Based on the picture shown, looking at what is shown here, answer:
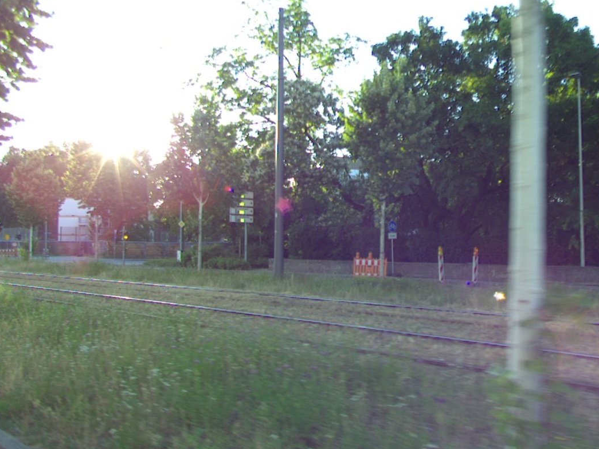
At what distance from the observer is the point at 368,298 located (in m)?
14.1

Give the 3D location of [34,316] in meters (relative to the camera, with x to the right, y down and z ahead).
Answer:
(-4.16, 1.41, 9.39)

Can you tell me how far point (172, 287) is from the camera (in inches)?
748

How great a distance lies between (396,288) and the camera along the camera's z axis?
1608 centimetres

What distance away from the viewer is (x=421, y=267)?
2897cm

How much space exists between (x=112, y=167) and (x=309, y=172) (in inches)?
450

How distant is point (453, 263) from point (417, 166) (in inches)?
509

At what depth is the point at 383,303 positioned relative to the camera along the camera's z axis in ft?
42.8

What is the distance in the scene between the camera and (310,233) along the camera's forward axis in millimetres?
37283

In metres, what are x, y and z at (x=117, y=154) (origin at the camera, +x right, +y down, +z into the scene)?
(-10.00, -3.76, 32.71)

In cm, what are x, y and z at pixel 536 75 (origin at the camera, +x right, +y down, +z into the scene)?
(111, -68, 260)

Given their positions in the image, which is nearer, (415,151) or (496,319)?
(496,319)

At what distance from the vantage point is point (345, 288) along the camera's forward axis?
15427 mm

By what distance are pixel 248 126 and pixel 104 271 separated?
997 inches

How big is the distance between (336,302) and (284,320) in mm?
3350

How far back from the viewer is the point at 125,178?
107 ft

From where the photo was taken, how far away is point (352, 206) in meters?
39.7

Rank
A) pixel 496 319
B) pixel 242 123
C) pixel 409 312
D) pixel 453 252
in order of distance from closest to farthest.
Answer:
pixel 496 319, pixel 409 312, pixel 453 252, pixel 242 123

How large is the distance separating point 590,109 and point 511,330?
74.1 ft

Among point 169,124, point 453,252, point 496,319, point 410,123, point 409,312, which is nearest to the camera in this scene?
point 496,319

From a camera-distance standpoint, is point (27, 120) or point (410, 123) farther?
point (410, 123)

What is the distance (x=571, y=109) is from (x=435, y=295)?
17.9m

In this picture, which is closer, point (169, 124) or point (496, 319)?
point (496, 319)
